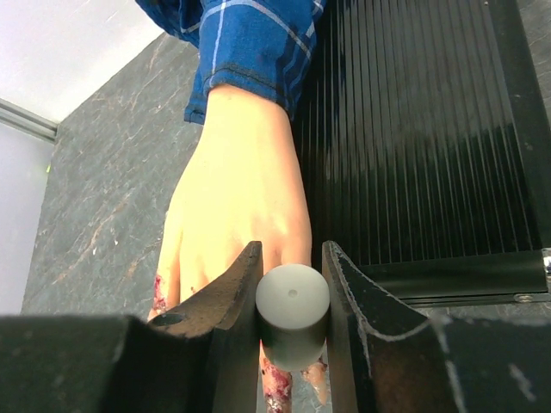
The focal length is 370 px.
[request] What distance is the surface at (213, 230) from the camera at? Measure in m.
[reply] About 0.184 meters from the camera.
[request] Give me the depth of the surface at (510, 58). Measure in m.
[reply] Approximately 0.169 meters.
[request] Need to know if the round grey cap near (293, 314) is further from the camera than the surface at (41, 173). True or false?
[reply] False.
